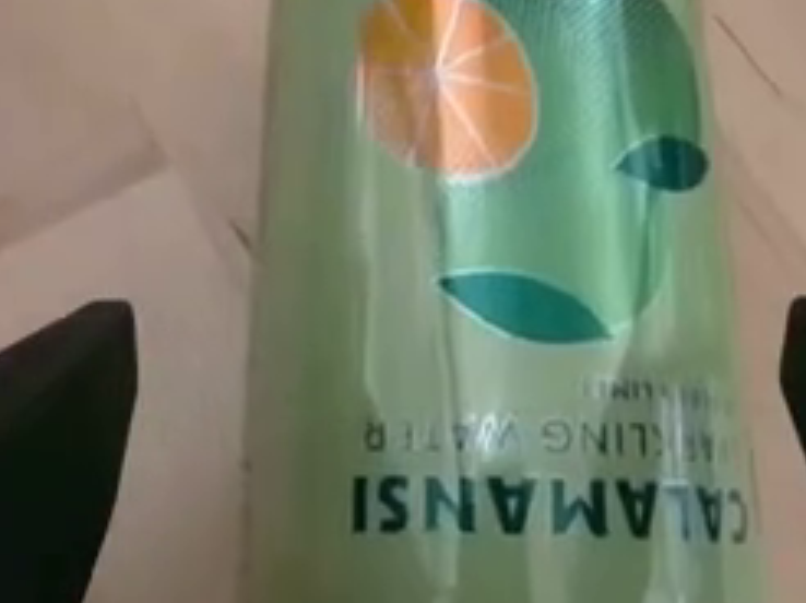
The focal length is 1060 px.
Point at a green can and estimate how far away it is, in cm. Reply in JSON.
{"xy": [529, 214], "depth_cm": 11.3}
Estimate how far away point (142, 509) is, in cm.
16.5
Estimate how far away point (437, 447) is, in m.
0.10
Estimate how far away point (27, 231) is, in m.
0.18
